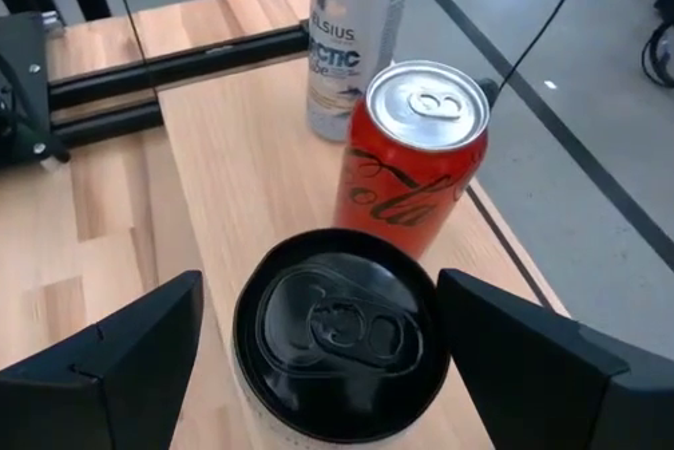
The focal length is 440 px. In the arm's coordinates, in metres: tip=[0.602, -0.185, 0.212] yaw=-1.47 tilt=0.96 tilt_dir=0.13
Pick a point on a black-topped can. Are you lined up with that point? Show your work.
Black-topped can: at (343, 336)
Going straight down, the gripper lands at: (327, 296)
Error right in the image ≈ 0.003 m
Error up in the image ≈ -0.011 m
Image right, in the arm's axes = (cos(yaw), sin(yaw)) = (cos(-1.47), sin(-1.47)) = (0.101, -0.995)
Image up, in the arm's axes = (-sin(yaw), cos(yaw)) = (0.995, 0.101)
Move = error right * image right + error up * image up = 0.003 * (0.101, -0.995) + (-0.011) * (0.995, 0.101) = (-0.011, -0.004) m
Goal = tip + move = (0.602, -0.185) + (-0.011, -0.004) = (0.591, -0.189) m
Length of the move = sqrt((-0.011)^2 + (-0.004)^2) = 0.012 m
Lined up (within 0.02 m)? 0.012 < 0.02, so yes
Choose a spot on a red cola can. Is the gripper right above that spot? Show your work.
Red cola can: at (411, 149)
Going straight down, the gripper lands at: (327, 296)
Error right in the image ≈ 0.040 m
Error up in the image ≈ 0.080 m
Image right, in the arm's axes = (cos(yaw), sin(yaw)) = (cos(-1.47), sin(-1.47)) = (0.101, -0.995)
Image up, in the arm's axes = (-sin(yaw), cos(yaw)) = (0.995, 0.101)
Move = error right * image right + error up * image up = 0.040 * (0.101, -0.995) + 0.080 * (0.995, 0.101) = (0.084, -0.032) m
Goal = tip + move = (0.602, -0.185) + (0.084, -0.032) = (0.686, -0.217) m
Length of the move = sqrt(0.084^2 + (-0.032)^2) = 0.090 m
Lined up (within 0.02 m)? 0.090 >= 0.02, so no
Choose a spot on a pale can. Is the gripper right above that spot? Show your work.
Pale can: at (355, 28)
Going straight down, the gripper lands at: (327, 296)
Error right in the image ≈ 0.026 m
Error up in the image ≈ 0.182 m
Image right, in the arm's axes = (cos(yaw), sin(yaw)) = (cos(-1.47), sin(-1.47)) = (0.101, -0.995)
Image up, in the arm's axes = (-sin(yaw), cos(yaw)) = (0.995, 0.101)
Move = error right * image right + error up * image up = 0.026 * (0.101, -0.995) + 0.182 * (0.995, 0.101) = (0.184, -0.007) m
Goal = tip + move = (0.602, -0.185) + (0.184, -0.007) = (0.786, -0.192) m
Length of the move = sqrt(0.184^2 + (-0.007)^2) = 0.184 m
Lined up (within 0.02 m)? 0.184 >= 0.02, so no
